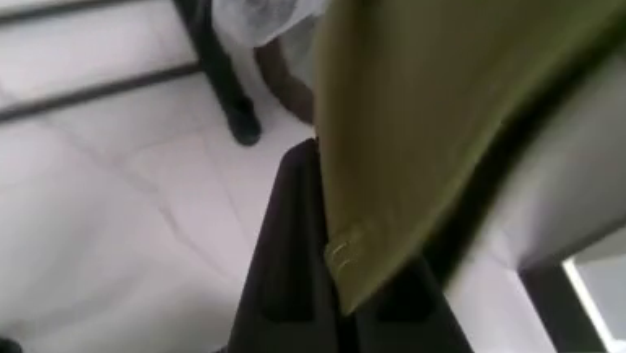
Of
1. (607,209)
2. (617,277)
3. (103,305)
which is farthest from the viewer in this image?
(607,209)

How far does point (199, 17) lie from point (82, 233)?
1.159 feet

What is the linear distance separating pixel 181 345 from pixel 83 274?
0.155 meters

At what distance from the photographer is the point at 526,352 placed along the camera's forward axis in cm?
86.5

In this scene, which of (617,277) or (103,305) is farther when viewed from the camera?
(617,277)

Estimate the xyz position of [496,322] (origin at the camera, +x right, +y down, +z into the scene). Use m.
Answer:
(0.294, 0.236, 0.864)

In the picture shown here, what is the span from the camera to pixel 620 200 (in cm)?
105.8

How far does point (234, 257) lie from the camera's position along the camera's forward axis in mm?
733

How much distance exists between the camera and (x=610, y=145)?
43.63 inches

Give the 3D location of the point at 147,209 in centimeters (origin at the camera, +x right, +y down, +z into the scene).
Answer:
(-23.0, 4.5, 71.0)

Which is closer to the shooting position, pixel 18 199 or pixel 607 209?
pixel 18 199

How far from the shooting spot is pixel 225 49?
0.801m

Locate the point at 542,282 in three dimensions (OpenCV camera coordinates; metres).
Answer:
(0.365, 0.170, 0.863)

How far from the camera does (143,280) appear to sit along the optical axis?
676 millimetres

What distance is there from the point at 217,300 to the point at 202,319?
0.032 meters

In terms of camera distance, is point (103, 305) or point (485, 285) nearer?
point (103, 305)

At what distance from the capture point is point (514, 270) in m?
0.910

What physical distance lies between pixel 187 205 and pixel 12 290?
0.805 ft

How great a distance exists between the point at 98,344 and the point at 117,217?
0.539 feet

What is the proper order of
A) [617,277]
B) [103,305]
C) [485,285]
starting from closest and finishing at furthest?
[103,305] < [617,277] < [485,285]

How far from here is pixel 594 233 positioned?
1.001m

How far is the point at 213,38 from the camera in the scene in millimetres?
791

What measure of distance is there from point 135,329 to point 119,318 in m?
0.025
